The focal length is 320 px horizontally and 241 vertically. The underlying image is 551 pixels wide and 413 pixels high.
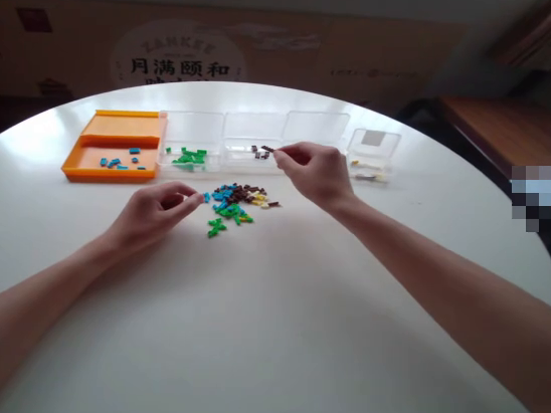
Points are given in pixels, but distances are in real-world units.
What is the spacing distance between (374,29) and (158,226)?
1282 mm

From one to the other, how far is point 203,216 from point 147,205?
0.292 feet

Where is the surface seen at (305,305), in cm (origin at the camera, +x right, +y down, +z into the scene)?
(2.6, 12.7, 34.3)

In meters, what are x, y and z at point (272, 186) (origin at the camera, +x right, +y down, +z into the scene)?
(-0.007, -0.039, 0.451)

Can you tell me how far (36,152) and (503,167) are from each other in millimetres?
1215

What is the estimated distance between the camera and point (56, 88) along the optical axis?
1144 mm

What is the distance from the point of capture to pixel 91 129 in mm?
450

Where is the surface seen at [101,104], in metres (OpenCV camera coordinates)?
(-0.325, -0.252, 0.527)

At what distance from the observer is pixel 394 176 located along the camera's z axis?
51.4 centimetres

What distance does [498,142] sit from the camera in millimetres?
1158

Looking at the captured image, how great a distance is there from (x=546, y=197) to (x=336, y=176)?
37.04 inches

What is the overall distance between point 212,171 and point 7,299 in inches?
11.82

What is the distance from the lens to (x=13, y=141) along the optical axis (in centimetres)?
41.5

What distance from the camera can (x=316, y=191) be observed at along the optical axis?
1.139 feet

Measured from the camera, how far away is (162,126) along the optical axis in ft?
1.665

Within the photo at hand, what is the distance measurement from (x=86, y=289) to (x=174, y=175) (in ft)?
0.732

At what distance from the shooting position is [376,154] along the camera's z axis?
52.3 centimetres

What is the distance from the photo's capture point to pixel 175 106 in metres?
0.564
